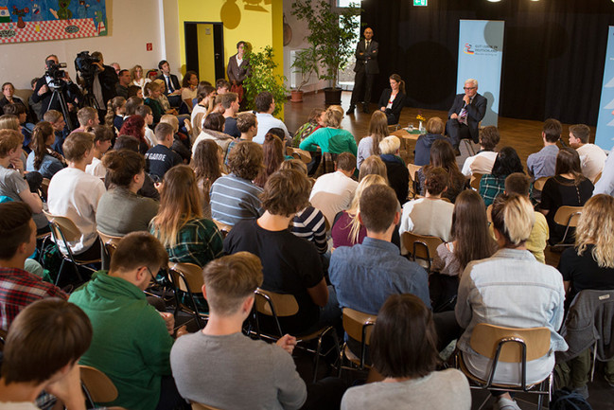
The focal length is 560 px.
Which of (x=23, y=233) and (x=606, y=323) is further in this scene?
(x=606, y=323)

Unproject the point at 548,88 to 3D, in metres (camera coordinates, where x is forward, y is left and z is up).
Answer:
(11.62, -5.03, 2.43)

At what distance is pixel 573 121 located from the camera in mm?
11430

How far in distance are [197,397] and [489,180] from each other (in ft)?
12.7

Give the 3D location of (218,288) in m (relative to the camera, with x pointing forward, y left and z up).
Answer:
(2.14, 0.34, -0.32)

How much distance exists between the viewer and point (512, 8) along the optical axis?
11695mm

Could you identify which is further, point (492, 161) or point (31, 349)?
point (492, 161)

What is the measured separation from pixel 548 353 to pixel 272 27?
959 centimetres

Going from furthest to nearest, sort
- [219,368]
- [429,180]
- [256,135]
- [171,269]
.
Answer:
[256,135]
[429,180]
[171,269]
[219,368]

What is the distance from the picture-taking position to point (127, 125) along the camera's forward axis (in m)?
5.96

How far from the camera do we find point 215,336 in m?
2.10

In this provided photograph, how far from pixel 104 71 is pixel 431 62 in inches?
303

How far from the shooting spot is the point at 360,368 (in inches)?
124

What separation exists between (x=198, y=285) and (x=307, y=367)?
3.13 feet

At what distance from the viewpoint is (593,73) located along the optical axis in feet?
35.7

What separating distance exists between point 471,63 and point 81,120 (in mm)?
7360

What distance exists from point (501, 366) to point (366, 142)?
12.8 feet

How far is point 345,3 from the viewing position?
15094 mm

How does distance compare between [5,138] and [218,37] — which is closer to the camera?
[5,138]

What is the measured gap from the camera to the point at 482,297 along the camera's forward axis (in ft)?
9.05

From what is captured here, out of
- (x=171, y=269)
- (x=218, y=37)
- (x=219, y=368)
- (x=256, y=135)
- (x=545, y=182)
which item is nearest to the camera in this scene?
(x=219, y=368)

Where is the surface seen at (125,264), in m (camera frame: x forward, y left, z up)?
(2.48, 0.81, -0.27)

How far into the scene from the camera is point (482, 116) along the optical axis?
27.8 ft
